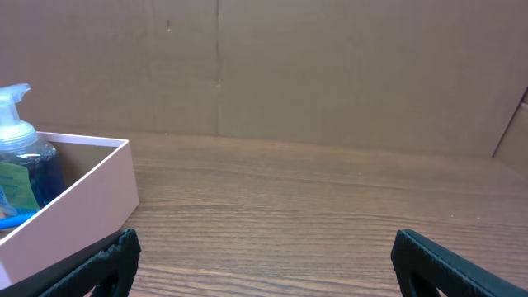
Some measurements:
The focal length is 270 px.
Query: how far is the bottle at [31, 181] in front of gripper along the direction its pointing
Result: 19.0 cm
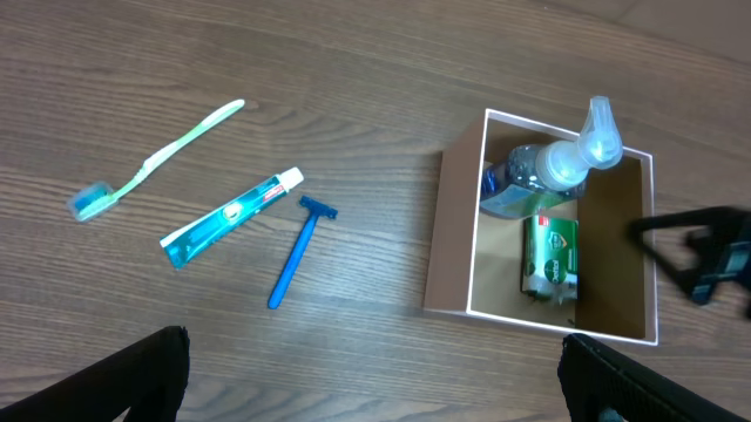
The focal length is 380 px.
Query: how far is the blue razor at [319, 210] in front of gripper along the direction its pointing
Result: 28.0 cm
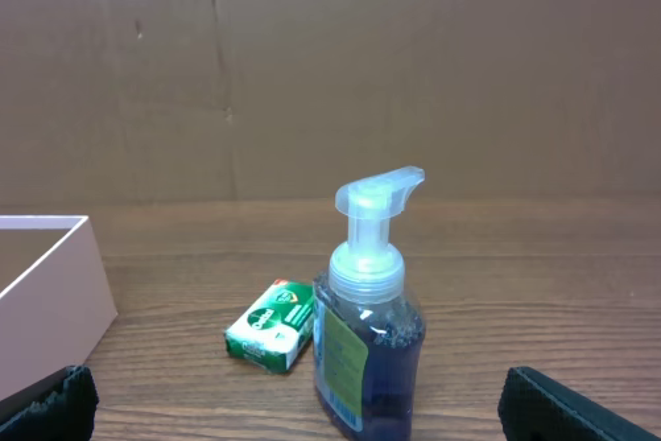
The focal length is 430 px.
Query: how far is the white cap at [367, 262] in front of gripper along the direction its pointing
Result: 13.0 cm
